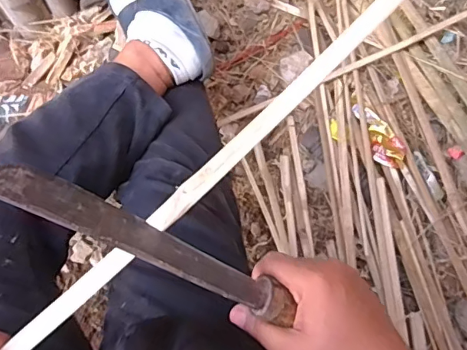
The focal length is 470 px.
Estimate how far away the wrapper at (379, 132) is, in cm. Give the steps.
Endpoints: (368, 108), (396, 169)
True size ~ 12.5 cm
Size in the image = sqrt((396 - 368)**2 + (169 - 108)**2) = 67 px
Distance from the camera = focal length * true size / size in the image = 470 * 12.5 / 67 = 87.7 cm
